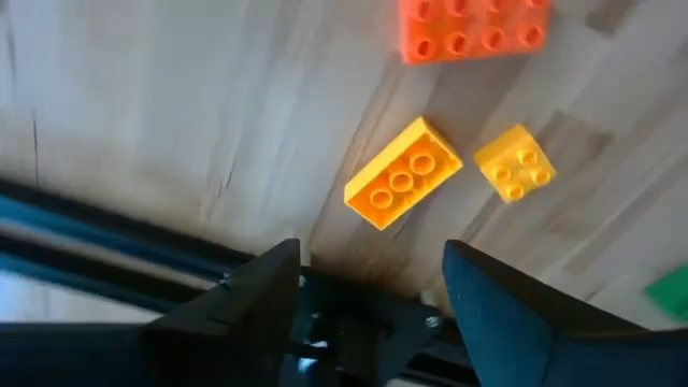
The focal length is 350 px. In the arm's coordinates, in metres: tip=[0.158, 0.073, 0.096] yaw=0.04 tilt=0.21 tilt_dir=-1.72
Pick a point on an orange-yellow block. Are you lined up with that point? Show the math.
Orange-yellow block: pixel (414, 165)
Going straight down, the gripper lands at: (372, 133)
Gap right in the image: about 0.024 m
Gap up in the image: about -0.013 m
Image right, in the arm's axes = (cos(yaw), sin(yaw)) = (cos(0.04), sin(0.04)) = (0.999, 0.040)
Image up, in the arm's axes = (-sin(yaw), cos(yaw)) = (-0.040, 0.999)
Move = gap right * image right + gap up * image up = 0.024 * (0.999, 0.040) + (-0.013) * (-0.040, 0.999) = (0.024, -0.012) m
New position = tip + move = (0.158, 0.073) + (0.024, -0.012) = (0.182, 0.061) m
Distance to move = sqrt(0.024^2 + (-0.012)^2) = 0.027 m
Lined up (within 0.02 m)? 0.027 >= 0.02, so no
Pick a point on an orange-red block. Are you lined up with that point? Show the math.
Orange-red block: pixel (455, 30)
Going straight down, the gripper lands at: (372, 133)
Gap right in the image: about 0.034 m
Gap up in the image: about 0.056 m
Image right, in the arm's axes = (cos(yaw), sin(yaw)) = (cos(0.04), sin(0.04)) = (0.999, 0.040)
Image up, in the arm's axes = (-sin(yaw), cos(yaw)) = (-0.040, 0.999)
Move = gap right * image right + gap up * image up = 0.034 * (0.999, 0.040) + 0.056 * (-0.040, 0.999) = (0.032, 0.057) m
New position = tip + move = (0.158, 0.073) + (0.032, 0.057) = (0.190, 0.130) m
Distance to move = sqrt(0.032^2 + 0.057^2) = 0.065 m
Lined up (within 0.02 m)? 0.065 >= 0.02, so no
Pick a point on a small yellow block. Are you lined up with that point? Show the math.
Small yellow block: pixel (512, 161)
Going straight down, the gripper lands at: (372, 133)
Gap right in the image: about 0.076 m
Gap up in the image: about -0.010 m
Image right, in the arm's axes = (cos(yaw), sin(yaw)) = (cos(0.04), sin(0.04)) = (0.999, 0.040)
Image up, in the arm's axes = (-sin(yaw), cos(yaw)) = (-0.040, 0.999)
Move = gap right * image right + gap up * image up = 0.076 * (0.999, 0.040) + (-0.010) * (-0.040, 0.999) = (0.076, -0.007) m
New position = tip + move = (0.158, 0.073) + (0.076, -0.007) = (0.234, 0.066) m
Distance to move = sqrt(0.076^2 + (-0.007)^2) = 0.076 m
Lined up (within 0.02 m)? 0.076 >= 0.02, so no
